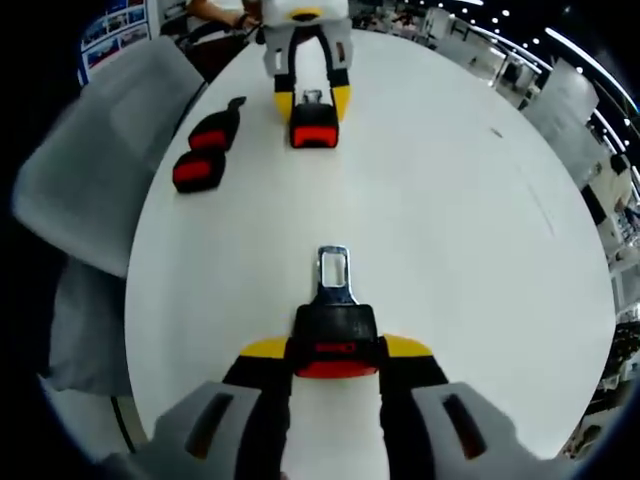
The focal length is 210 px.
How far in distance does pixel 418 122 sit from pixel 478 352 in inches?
12.13

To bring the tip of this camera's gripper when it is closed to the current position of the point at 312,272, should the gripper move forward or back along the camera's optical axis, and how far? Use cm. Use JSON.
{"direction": "forward", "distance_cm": 2.8}

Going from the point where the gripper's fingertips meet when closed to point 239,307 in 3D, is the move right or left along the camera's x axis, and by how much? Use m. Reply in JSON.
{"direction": "left", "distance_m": 0.067}

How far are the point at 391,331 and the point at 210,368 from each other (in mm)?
135

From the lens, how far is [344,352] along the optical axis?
0.346ft

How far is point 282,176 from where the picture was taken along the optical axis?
0.19m

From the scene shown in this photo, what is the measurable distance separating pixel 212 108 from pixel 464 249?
40.2 cm

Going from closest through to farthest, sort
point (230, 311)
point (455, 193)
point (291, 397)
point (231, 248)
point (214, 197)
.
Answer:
point (291, 397)
point (230, 311)
point (231, 248)
point (214, 197)
point (455, 193)

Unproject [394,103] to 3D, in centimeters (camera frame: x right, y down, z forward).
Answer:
(11.3, -23.4, 28.4)

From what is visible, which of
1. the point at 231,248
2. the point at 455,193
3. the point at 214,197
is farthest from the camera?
the point at 455,193

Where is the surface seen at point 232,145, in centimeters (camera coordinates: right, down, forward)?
(-11.0, -11.5, 21.1)

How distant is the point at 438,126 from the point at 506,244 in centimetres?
21.0

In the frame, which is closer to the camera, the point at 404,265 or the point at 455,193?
the point at 404,265

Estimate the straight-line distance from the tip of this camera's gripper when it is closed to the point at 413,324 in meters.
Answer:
0.06

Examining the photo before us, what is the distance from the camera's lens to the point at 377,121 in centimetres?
24.9

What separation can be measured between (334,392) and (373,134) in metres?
0.27

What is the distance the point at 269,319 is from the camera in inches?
5.38

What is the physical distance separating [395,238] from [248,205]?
130 mm

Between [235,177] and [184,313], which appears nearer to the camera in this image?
[184,313]

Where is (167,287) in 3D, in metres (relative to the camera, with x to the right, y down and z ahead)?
(-0.133, 0.037, 0.138)

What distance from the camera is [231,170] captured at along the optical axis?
19.3 cm

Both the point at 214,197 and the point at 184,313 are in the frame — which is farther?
the point at 214,197

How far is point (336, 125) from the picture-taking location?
190mm

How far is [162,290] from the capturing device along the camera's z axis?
136 millimetres

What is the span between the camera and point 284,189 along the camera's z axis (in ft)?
0.61

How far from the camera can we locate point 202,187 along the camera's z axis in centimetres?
17.4

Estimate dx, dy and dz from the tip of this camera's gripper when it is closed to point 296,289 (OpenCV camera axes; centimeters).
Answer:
(-2.6, -2.9, 2.2)
